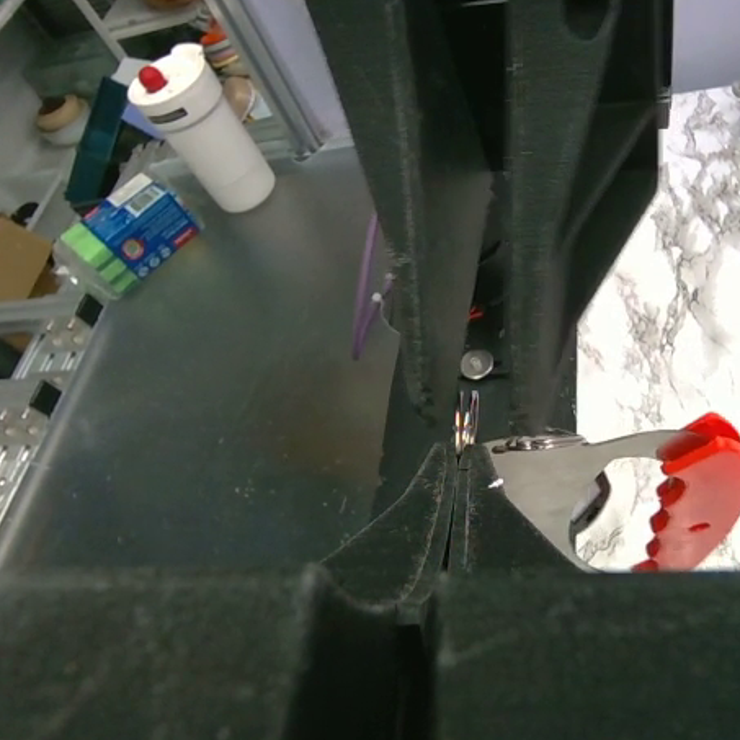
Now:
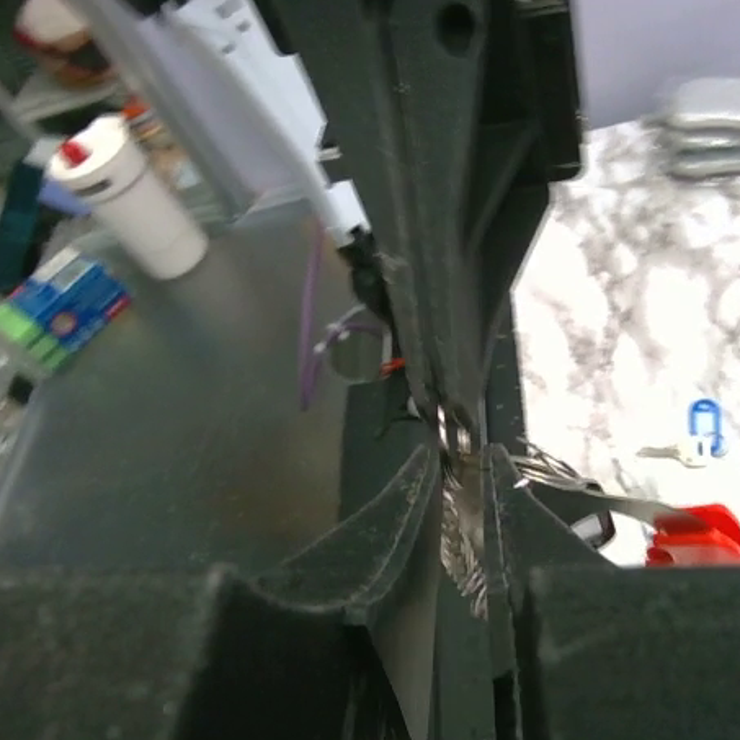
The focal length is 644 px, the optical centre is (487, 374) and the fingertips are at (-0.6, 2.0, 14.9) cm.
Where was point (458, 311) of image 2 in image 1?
[545, 319]
